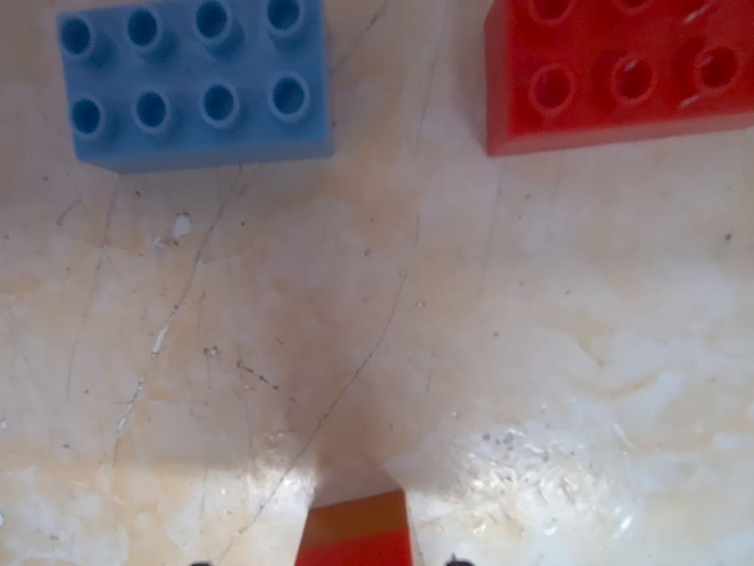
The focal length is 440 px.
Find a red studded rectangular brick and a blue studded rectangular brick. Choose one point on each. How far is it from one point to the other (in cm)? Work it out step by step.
Red studded rectangular brick: pixel (672, 45), depth ≈ 9.3 cm
Blue studded rectangular brick: pixel (197, 77), depth ≈ 10.2 cm
Gap across the image ≈ 10.4 cm
Depth gap = 10.2 - 9.3 = 0.9 cm
Distance = sqrt(gap across the image^2 + depth gap^2) = sqrt(10.4^2 + 0.9^2) = 10.4 cm
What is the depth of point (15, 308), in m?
0.138
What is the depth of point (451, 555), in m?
0.137
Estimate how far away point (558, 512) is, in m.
0.131
